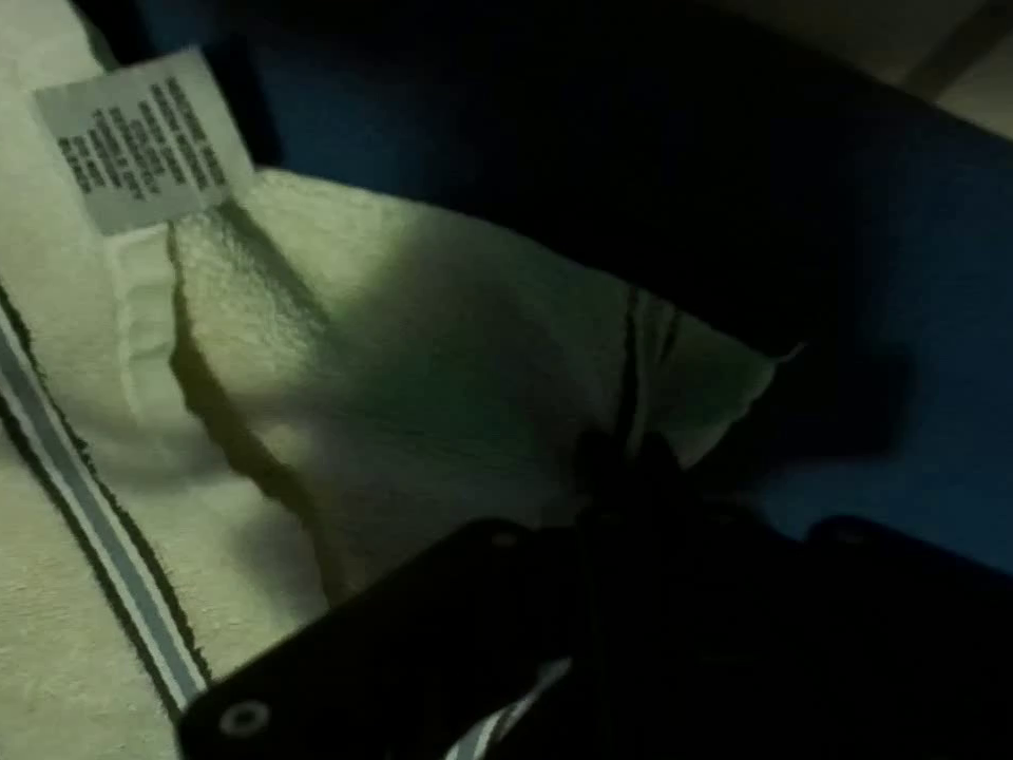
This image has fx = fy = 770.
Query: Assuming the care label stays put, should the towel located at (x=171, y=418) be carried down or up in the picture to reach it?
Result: Up
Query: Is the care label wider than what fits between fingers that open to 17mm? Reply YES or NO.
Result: YES
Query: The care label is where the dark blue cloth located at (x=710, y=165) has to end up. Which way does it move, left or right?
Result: Left
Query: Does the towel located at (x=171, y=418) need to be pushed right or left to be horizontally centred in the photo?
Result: Right
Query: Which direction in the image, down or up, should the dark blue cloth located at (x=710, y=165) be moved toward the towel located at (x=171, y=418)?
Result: Down
